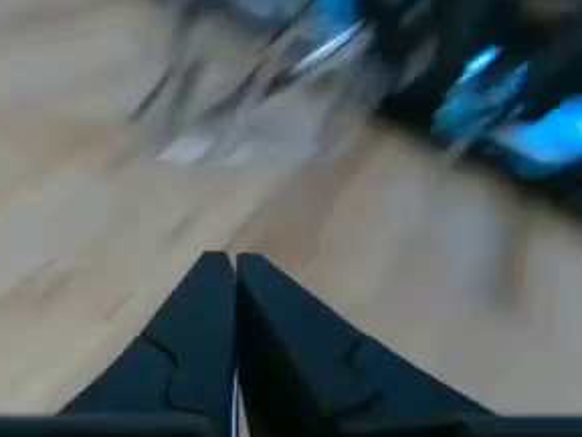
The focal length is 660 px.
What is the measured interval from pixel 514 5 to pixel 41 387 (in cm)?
24.0

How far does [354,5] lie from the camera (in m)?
0.336

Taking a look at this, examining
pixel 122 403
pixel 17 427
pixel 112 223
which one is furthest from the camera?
pixel 112 223

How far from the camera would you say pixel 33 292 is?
27.6cm

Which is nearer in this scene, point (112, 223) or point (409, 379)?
point (409, 379)

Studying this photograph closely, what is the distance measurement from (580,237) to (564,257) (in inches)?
2.44

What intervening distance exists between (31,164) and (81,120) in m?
0.070

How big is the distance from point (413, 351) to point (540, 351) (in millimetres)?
102

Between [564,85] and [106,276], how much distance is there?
210mm

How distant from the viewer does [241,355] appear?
3.59 inches

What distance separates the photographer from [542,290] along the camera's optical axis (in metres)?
0.491

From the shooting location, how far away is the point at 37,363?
0.814 ft

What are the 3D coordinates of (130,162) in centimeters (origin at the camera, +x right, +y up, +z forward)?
(-9.8, 3.4, 39.0)

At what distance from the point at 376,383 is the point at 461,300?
379mm

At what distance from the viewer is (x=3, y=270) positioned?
0.276 m

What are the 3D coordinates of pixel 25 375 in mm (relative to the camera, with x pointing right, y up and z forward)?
(-102, -60, 242)

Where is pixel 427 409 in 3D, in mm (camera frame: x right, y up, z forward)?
(12, -17, 63)

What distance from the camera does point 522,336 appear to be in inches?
16.91

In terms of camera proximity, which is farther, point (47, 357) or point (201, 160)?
point (201, 160)

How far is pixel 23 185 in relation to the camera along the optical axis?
0.327 metres

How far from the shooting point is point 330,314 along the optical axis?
0.279 ft

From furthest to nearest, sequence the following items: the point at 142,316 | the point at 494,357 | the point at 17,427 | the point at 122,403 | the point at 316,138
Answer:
1. the point at 316,138
2. the point at 494,357
3. the point at 142,316
4. the point at 122,403
5. the point at 17,427
